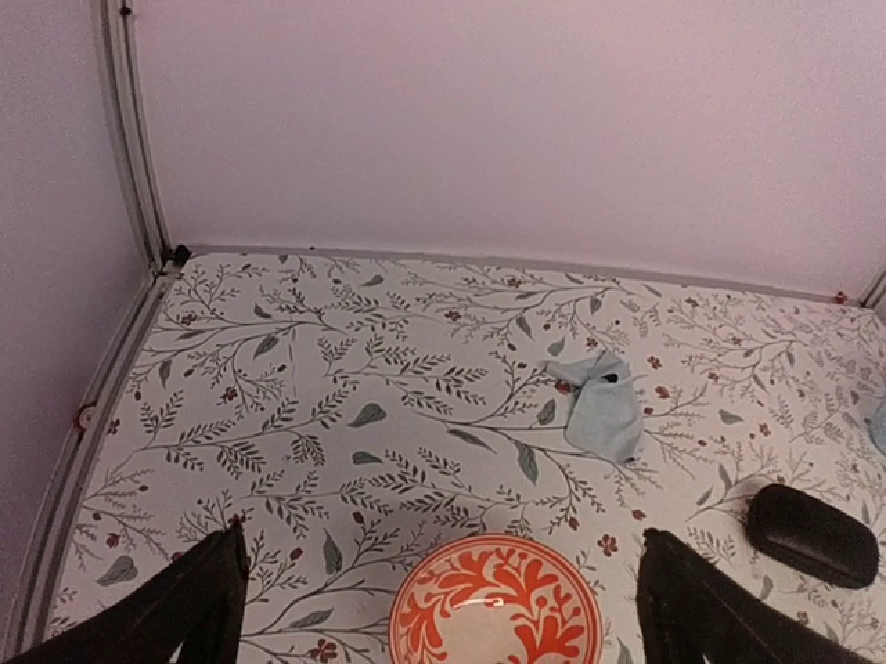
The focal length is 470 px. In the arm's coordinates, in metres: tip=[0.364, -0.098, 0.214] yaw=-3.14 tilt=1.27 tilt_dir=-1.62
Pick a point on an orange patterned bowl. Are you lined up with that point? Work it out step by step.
Orange patterned bowl: at (490, 598)
Spot straight below the gripper: (396, 650)
Error right in the picture ≈ 0.058 m
Error up in the picture ≈ 0.040 m
Picture right, in the arm's axes = (cos(yaw), sin(yaw)) = (cos(-3.14), sin(-3.14)) = (-1.000, -0.002)
Picture up, in the arm's axes = (-sin(yaw), cos(yaw)) = (0.002, -1.000)
Move = error right × picture right + error up × picture up = 0.058 × (-1.000, -0.002) + 0.040 × (0.002, -1.000) = (-0.058, -0.040) m
New position = tip + move = (0.364, -0.098) + (-0.058, -0.040) = (0.306, -0.138) m
Length of the move = √((-0.058)² + (-0.040)²) = 0.070 m
Lined up (within 0.02 m)? 0.070 ≥ 0.02, so no
